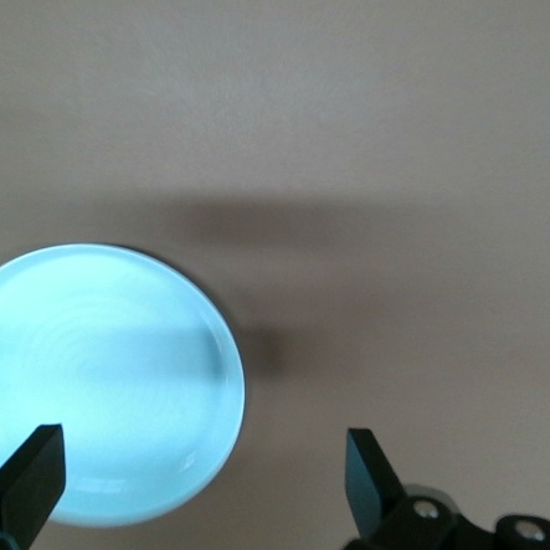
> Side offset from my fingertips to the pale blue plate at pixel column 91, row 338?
Left 8.2 centimeters
